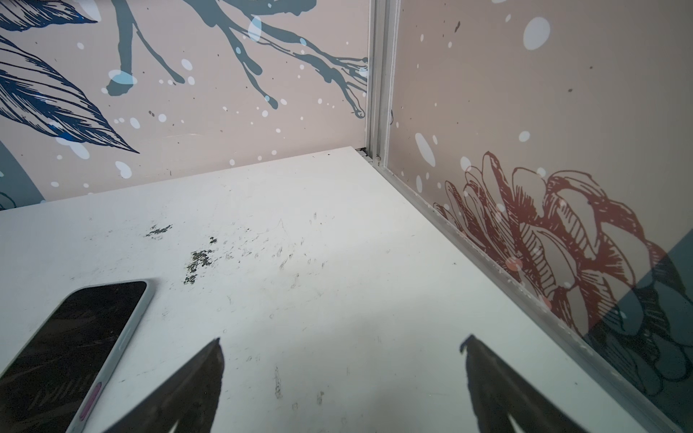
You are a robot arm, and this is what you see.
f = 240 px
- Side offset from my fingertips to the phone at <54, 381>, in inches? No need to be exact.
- Left by 8 in
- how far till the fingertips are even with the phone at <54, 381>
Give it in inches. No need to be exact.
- Approximately 2 in
